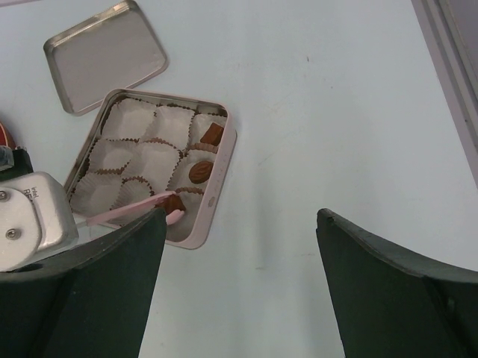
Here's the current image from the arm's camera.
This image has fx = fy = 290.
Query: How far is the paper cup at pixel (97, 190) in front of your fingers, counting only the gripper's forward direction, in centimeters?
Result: 16.0 centimeters
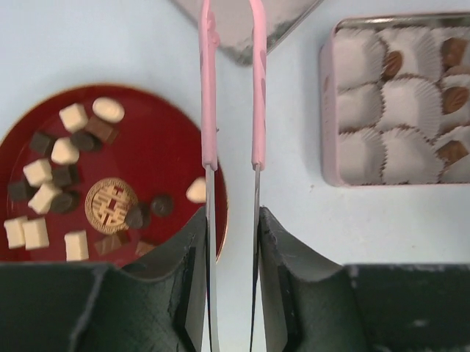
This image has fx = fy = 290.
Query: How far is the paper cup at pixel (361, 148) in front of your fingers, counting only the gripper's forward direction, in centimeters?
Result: 16.1 centimeters
